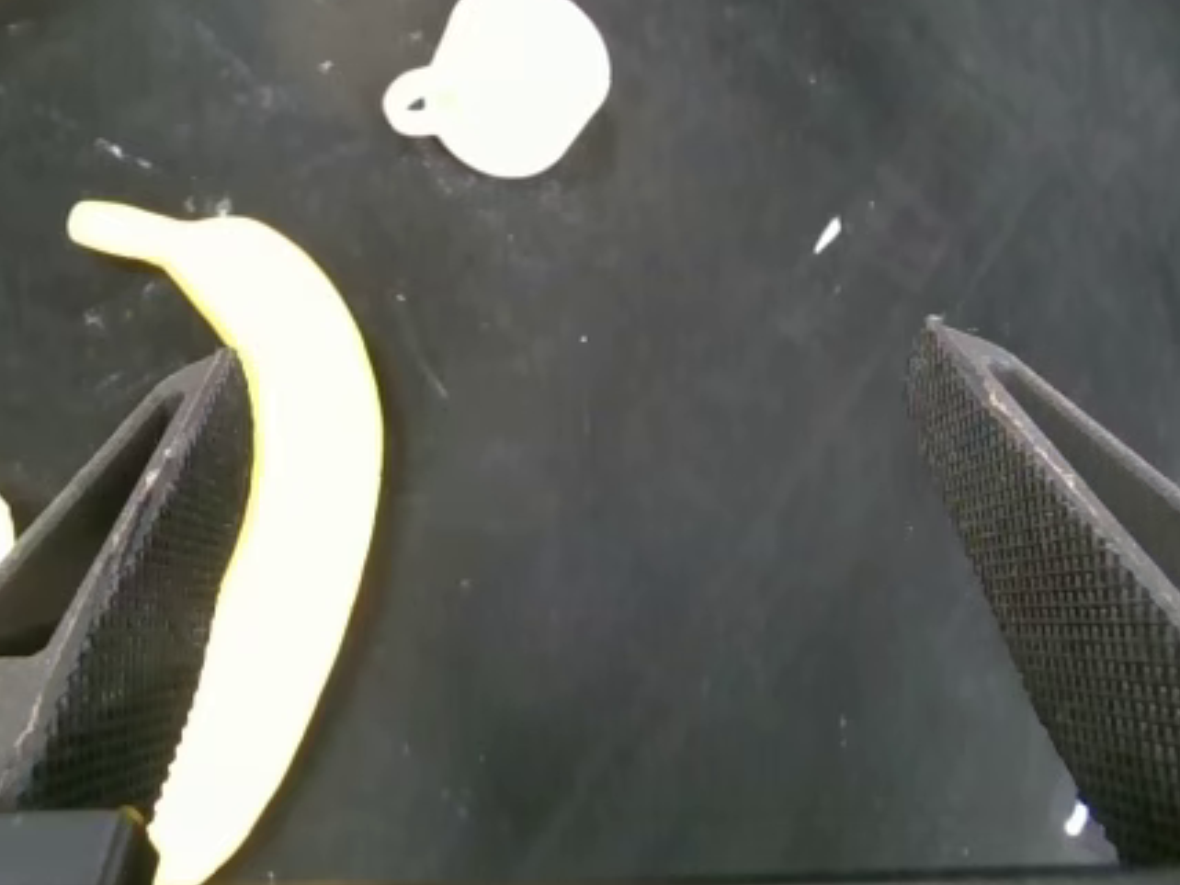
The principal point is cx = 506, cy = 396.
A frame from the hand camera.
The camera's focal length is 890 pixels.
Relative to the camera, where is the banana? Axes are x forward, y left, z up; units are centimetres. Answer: (24.5, 6.8, 3.0)
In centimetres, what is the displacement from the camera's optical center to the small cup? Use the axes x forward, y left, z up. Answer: (28.0, -0.1, 9.6)
